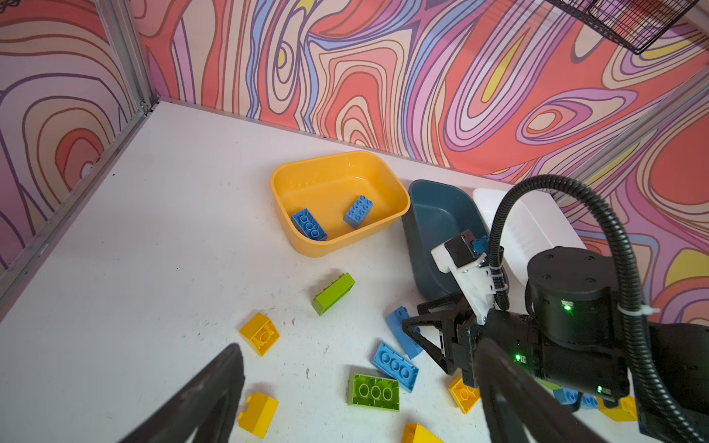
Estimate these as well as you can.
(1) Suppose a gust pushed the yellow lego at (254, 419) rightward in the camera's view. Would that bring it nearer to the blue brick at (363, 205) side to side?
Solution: yes
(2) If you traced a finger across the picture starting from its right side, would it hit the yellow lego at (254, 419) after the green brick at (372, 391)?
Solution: yes
